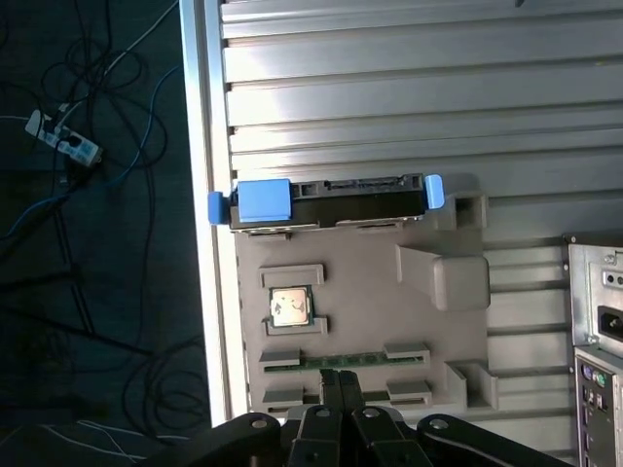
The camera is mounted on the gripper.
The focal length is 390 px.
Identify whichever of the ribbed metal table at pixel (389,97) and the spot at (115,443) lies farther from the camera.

The spot at (115,443)

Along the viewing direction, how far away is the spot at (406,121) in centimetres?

Approx. 34.6 cm

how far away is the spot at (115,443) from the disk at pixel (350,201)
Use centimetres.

Approx. 141.1 cm

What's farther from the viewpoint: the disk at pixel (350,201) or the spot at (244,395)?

The spot at (244,395)

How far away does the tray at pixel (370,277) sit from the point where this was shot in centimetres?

Approx. 34.6 cm

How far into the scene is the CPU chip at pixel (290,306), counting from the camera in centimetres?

Approx. 34.0 cm

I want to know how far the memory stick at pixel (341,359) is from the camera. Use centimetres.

Approx. 34.1 cm

